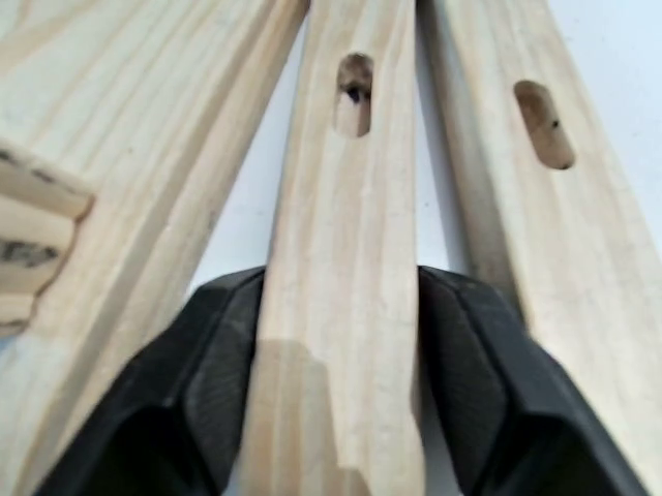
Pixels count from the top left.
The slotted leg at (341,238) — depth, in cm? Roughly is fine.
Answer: About 9 cm from the camera.
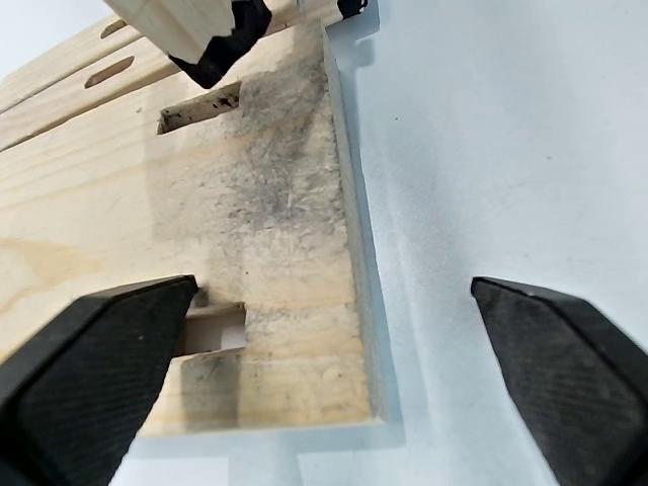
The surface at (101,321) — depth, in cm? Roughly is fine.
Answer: About 6 cm from the camera.
